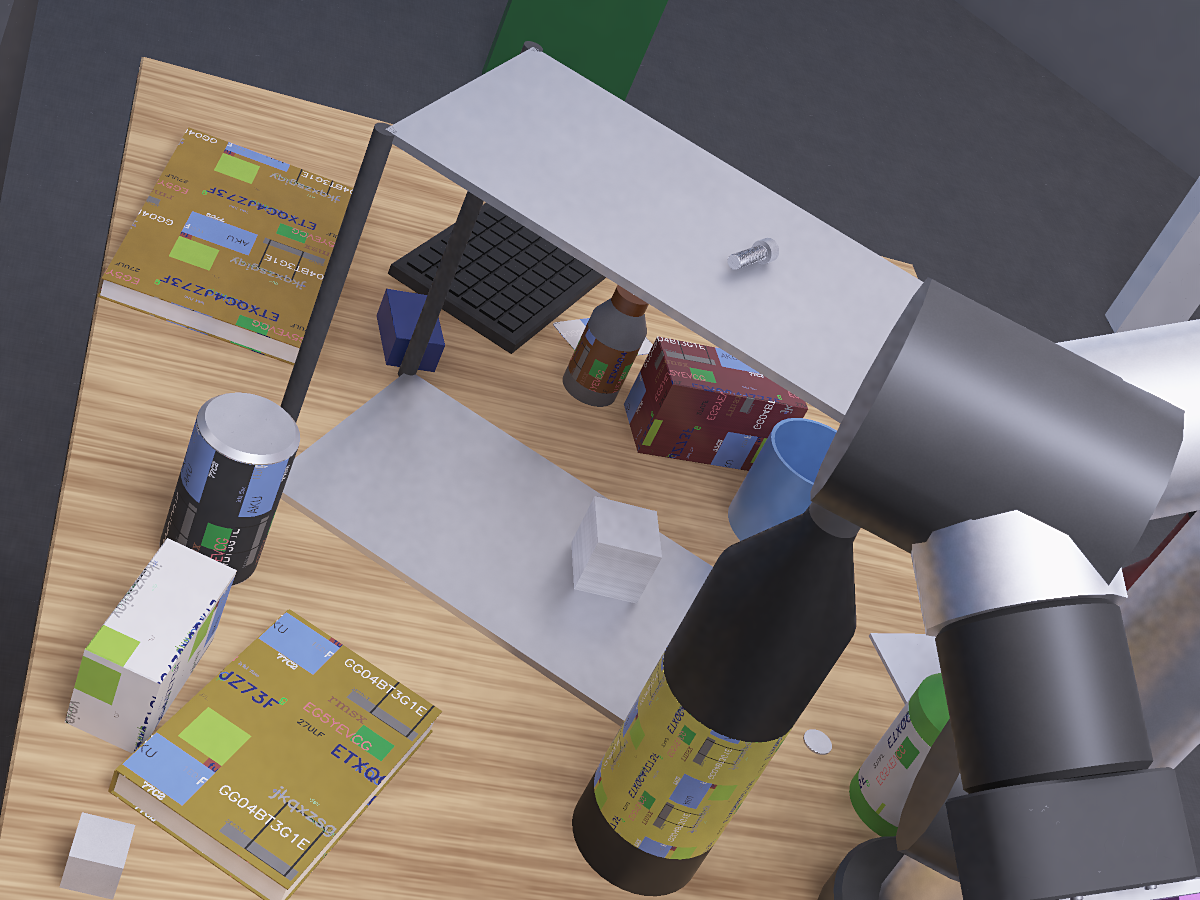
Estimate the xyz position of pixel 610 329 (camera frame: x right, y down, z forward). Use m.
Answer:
(0.009, -0.098, 1.421)

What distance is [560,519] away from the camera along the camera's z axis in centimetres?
133.1

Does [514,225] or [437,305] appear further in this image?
[514,225]

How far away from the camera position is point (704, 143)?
349.9 centimetres

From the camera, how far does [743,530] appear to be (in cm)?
139.8

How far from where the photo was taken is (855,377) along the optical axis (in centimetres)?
105.1

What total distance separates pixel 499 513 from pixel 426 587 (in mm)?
110

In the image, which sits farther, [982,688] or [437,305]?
[437,305]

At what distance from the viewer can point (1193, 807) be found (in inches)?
98.72

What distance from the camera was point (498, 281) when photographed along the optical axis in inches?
59.92

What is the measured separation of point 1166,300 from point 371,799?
2771 millimetres

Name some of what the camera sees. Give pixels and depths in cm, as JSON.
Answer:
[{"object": "bolt", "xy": [755, 254], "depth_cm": 109.4}, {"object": "book", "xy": [230, 246], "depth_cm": 141.4}]

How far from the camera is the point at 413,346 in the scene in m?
1.378

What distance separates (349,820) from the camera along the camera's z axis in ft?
3.436

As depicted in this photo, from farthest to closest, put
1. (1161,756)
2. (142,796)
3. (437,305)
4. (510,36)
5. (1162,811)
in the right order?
(510,36) > (437,305) > (142,796) > (1161,756) > (1162,811)

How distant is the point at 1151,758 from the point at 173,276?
907mm

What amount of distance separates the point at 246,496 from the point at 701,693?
0.320 metres

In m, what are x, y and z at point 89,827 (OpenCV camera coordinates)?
(-0.279, 0.206, 0.955)
